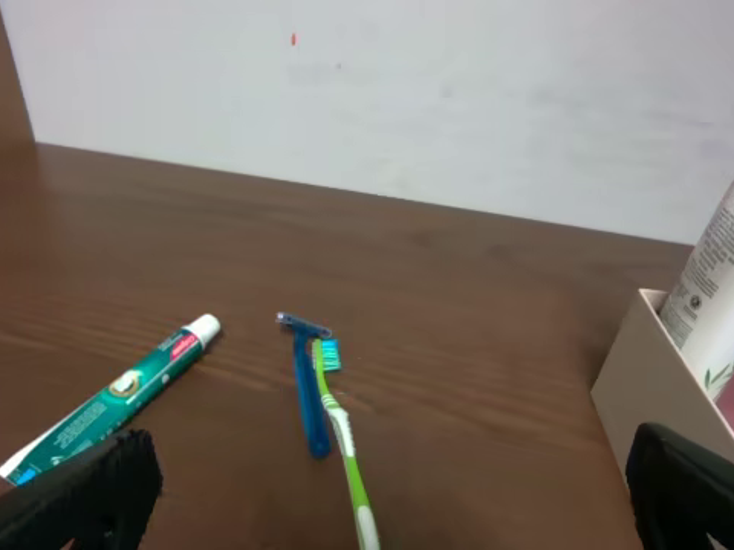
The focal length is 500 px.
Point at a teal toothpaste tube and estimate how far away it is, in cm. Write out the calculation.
Position in the image: (104, 413)
Edges: (102, 389), (126, 421)
Size in pixels = √((126 - 102)² + (421 - 389)²) = 40 px
Real size ≈ 2.4 cm
Distance from the camera = focal length × real size / size in pixels = 500 × 2.4 / 40 = 30.0 cm
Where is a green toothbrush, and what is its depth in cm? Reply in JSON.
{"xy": [324, 346], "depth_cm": 35.7}
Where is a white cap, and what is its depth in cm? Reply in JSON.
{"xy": [205, 326], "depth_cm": 34.7}
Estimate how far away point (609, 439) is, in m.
0.321
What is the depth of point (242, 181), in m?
0.619
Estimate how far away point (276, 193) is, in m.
0.598
